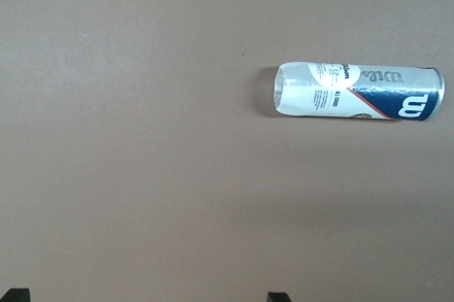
The can less wide than 6 in?
Yes.
